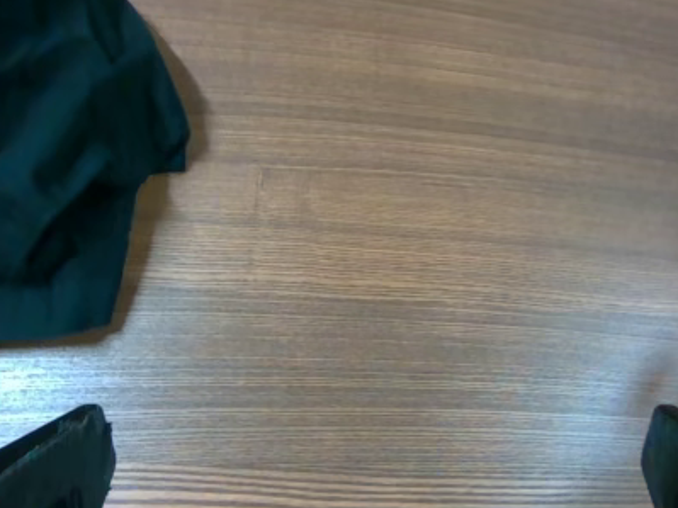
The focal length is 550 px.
Query: Do we move right or left to line up with the black cloth at <14, 118>?
Result: left
Query: distance camera the black cloth at <14, 118>
Measure in cm.
Result: about 34.2 cm
